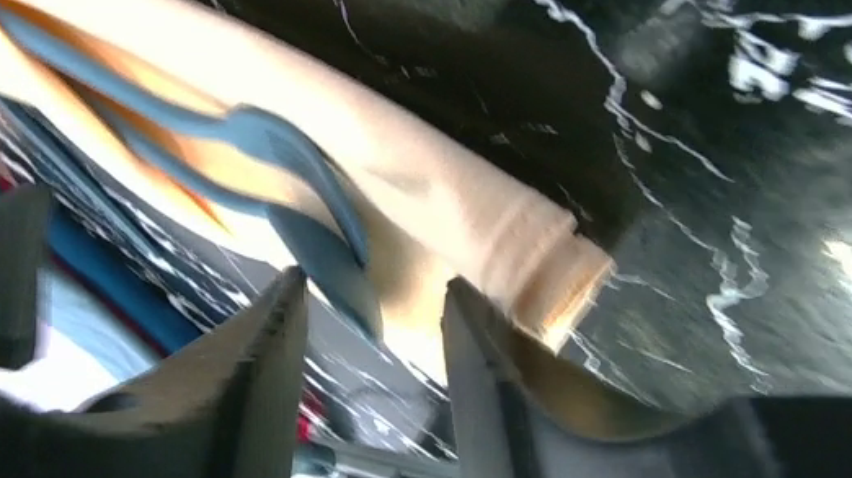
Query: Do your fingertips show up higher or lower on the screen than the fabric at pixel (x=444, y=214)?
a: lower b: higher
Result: a
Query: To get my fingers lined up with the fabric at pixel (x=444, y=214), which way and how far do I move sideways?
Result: 1.3cm right
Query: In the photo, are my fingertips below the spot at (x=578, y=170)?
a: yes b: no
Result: a
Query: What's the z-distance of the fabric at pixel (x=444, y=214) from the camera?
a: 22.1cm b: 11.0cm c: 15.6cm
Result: b
